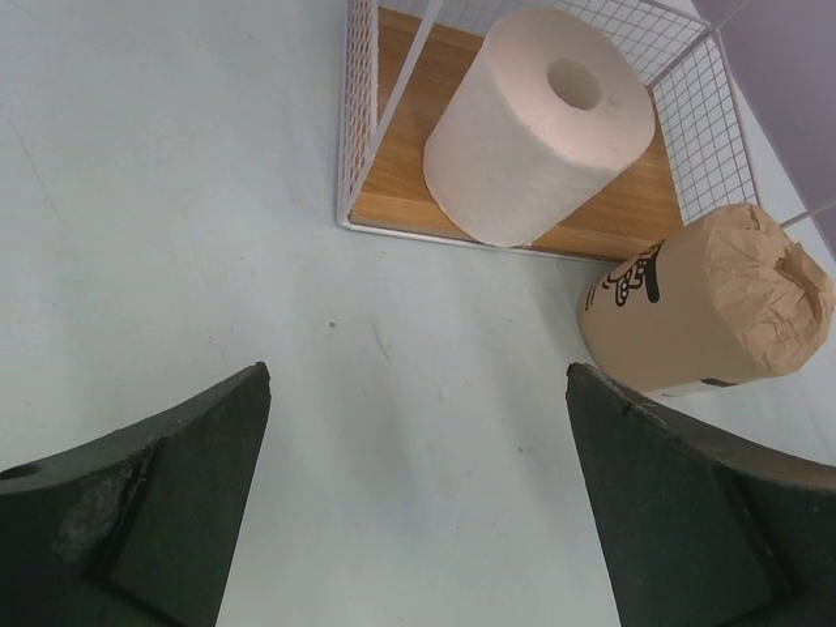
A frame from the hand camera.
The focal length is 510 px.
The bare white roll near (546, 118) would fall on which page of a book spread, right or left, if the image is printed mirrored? left
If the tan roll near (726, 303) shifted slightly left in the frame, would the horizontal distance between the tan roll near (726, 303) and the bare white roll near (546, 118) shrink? yes
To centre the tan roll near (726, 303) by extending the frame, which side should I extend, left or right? right
